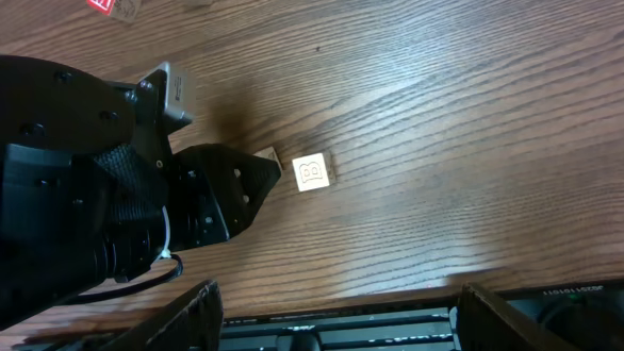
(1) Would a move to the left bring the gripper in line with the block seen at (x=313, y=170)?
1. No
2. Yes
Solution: 2. Yes
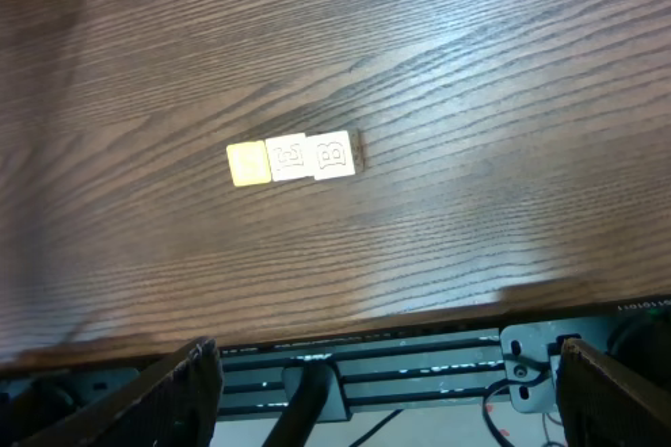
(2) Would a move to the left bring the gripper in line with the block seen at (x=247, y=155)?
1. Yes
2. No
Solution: 1. Yes
